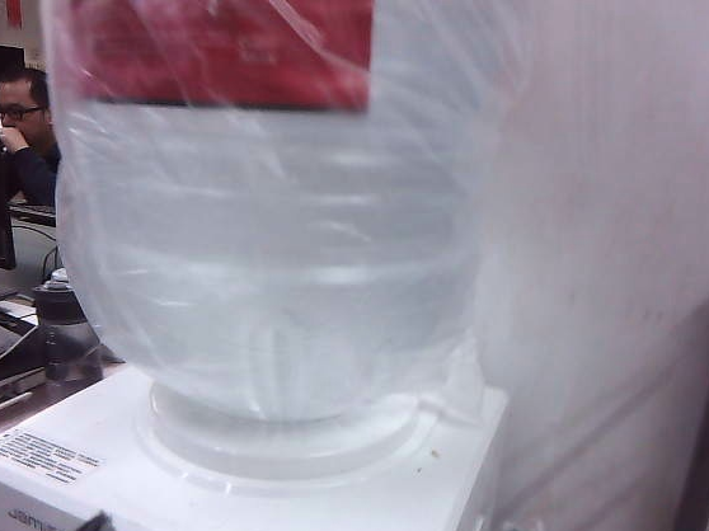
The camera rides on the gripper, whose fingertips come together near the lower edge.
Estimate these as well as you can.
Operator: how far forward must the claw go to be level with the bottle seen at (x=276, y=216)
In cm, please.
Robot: 18.5 centimetres
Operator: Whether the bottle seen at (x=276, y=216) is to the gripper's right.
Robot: No
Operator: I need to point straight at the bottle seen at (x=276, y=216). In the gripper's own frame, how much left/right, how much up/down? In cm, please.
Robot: 3.3 centimetres to the left, then 2.4 centimetres down
